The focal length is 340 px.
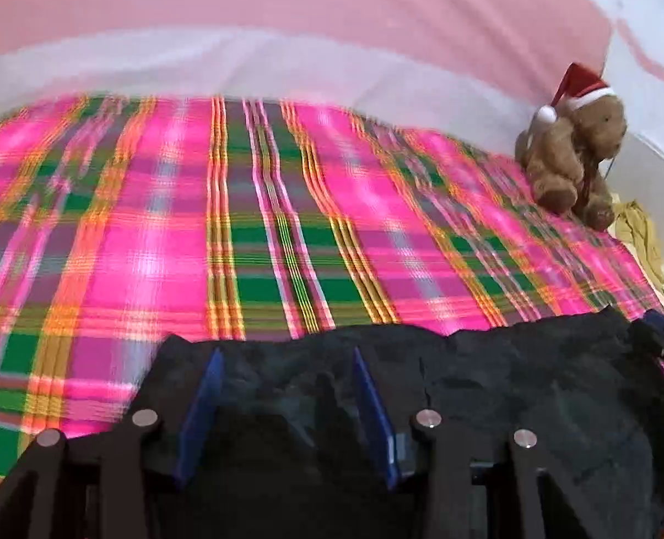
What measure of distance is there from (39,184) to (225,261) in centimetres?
26.4

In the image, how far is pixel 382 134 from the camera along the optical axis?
667mm

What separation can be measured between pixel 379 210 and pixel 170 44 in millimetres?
506

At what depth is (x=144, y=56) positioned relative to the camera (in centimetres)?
48.2

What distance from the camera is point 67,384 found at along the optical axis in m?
0.162

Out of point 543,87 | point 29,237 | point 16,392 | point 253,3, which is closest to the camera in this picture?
point 16,392

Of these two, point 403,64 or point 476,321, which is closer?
point 476,321

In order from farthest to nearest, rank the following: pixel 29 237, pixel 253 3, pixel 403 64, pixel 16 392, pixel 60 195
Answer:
1. pixel 403 64
2. pixel 253 3
3. pixel 60 195
4. pixel 29 237
5. pixel 16 392

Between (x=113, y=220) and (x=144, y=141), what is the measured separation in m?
0.175

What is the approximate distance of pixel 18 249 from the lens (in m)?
0.214

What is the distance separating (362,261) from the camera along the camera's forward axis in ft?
1.150

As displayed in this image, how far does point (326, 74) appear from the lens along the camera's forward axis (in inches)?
24.45

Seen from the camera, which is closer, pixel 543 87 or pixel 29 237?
pixel 29 237

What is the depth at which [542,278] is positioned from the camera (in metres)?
0.437

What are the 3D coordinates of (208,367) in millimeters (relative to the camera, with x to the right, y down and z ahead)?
(-37, 30, 96)

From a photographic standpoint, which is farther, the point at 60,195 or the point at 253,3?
the point at 253,3

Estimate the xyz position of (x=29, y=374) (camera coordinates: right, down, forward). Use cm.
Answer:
(-20.0, 7.4, 15.2)

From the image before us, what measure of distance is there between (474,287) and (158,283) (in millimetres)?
335

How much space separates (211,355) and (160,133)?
44.4 cm

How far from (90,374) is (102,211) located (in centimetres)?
19.1

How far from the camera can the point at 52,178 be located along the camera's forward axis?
0.959 ft

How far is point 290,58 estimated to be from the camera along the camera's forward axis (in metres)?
0.579

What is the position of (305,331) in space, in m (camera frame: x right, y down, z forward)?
(-0.020, 0.049, 0.265)
